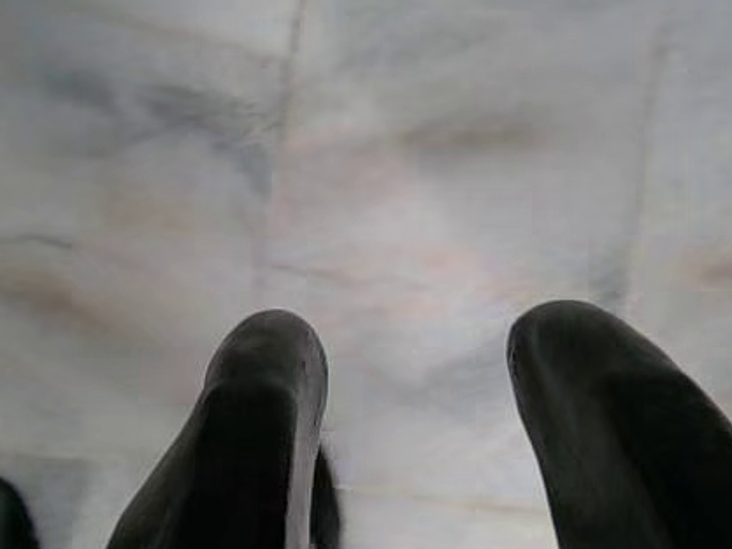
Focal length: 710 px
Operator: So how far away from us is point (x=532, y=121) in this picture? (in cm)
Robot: About 63.6 cm
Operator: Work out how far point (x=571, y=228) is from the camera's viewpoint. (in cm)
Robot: About 63.0 cm
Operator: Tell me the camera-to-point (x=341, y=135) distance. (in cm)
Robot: About 63.5 cm
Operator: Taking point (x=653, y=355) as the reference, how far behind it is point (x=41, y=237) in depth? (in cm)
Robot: About 54.2 cm
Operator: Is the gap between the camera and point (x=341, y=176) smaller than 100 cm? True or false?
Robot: True
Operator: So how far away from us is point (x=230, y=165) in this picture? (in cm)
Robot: About 63.3 cm
